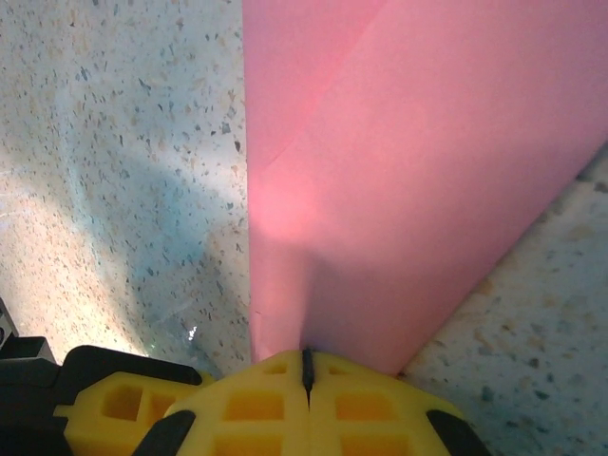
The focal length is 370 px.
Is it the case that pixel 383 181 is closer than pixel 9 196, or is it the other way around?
pixel 383 181

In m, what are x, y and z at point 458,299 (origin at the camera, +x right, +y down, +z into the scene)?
(0.027, 0.012, 0.065)

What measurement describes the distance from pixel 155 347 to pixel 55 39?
126 mm

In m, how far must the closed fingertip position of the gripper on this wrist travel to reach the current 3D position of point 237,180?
0.051

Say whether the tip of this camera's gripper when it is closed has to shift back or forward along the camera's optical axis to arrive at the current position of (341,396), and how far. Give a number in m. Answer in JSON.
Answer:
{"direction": "back", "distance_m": 0.023}

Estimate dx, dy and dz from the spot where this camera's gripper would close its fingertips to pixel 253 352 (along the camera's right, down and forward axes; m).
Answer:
(-0.017, 0.001, 0.016)

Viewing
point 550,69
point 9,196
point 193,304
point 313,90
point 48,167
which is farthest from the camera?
point 9,196

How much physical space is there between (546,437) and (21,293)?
1.164ft

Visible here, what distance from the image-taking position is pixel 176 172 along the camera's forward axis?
0.364 ft

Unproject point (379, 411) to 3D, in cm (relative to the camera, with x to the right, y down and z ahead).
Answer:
(1.4, 3.4, 7.0)

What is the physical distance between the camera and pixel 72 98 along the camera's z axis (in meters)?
0.143

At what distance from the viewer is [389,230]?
0.068 metres

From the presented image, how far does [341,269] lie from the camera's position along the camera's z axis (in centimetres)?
7.8

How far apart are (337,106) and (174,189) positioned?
66 mm

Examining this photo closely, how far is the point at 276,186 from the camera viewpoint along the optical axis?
8.3cm

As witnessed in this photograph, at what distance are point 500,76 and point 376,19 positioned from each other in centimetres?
2.2

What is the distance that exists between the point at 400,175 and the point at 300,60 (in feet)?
0.098

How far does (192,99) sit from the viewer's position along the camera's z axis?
0.097 m

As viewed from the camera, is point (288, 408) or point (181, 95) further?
point (181, 95)

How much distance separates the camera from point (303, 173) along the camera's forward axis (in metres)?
0.078

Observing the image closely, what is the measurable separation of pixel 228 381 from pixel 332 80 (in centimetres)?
6.1

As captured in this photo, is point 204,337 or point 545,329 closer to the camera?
point 545,329

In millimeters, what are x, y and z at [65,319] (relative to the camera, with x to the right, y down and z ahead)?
(-152, 56, 233)

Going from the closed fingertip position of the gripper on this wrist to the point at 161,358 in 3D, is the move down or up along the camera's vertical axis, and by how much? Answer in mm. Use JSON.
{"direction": "down", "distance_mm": 18}

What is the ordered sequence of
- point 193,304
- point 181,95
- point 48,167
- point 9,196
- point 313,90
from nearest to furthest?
1. point 313,90
2. point 181,95
3. point 193,304
4. point 48,167
5. point 9,196

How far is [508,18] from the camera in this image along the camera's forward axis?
0.049 metres

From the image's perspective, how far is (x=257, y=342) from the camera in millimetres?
104
